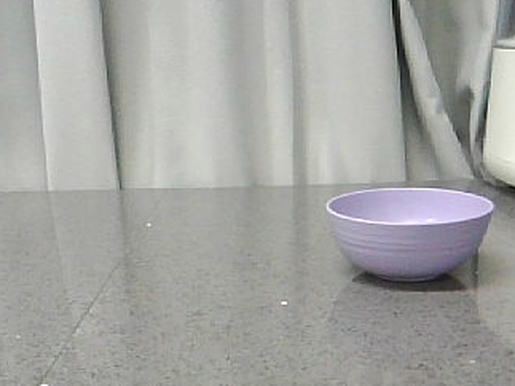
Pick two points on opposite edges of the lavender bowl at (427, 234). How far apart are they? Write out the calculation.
Real size: about 11.4 cm
Edges: (335, 234), (483, 234)
Apparent size = 483 - 335 = 148 px
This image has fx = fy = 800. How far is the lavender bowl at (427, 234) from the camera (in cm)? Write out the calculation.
Distance from the camera = focal length * real size / apparent size = 800 * 11.4 / 148 = 61.6 cm
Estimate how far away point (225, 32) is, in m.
1.009
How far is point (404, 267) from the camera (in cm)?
61.9
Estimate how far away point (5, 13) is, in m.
1.002
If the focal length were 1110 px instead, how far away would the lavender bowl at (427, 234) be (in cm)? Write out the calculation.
Distance from the camera = focal length * real size / apparent size = 1110 * 11.4 / 148 = 85.5 cm
